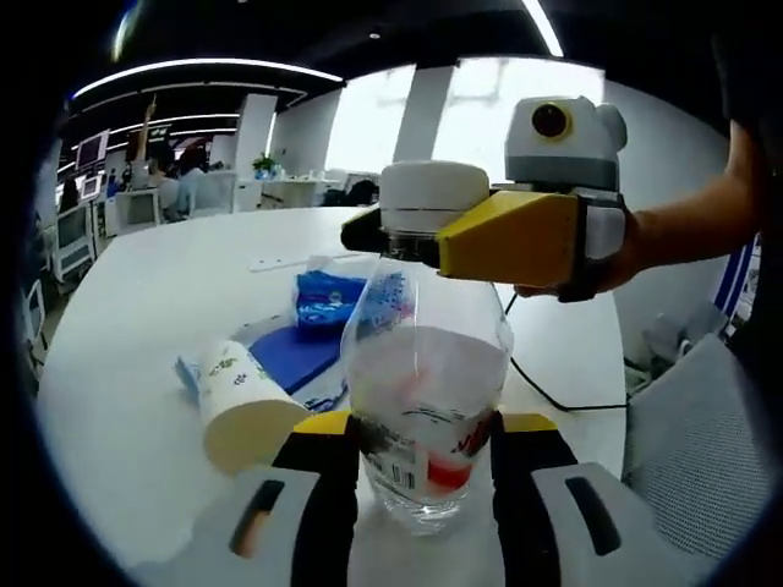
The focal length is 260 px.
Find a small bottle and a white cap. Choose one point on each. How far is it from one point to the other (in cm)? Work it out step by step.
Small bottle: pixel (428, 341), depth ≈ 7.1 cm
White cap: pixel (425, 195), depth ≈ 6.0 cm
Gap across the image ≈ 3.7 cm
Depth gap = 7.1 - 6.0 = 1.1 cm
Total distance = √(gap across the image² + depth gap²) = √(3.7² + 1.1²) = 3.9 cm
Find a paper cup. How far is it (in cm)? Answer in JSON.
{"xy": [248, 415], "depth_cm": 10.9}
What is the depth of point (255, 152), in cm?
396.5
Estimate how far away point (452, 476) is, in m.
0.090
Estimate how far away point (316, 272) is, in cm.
27.3
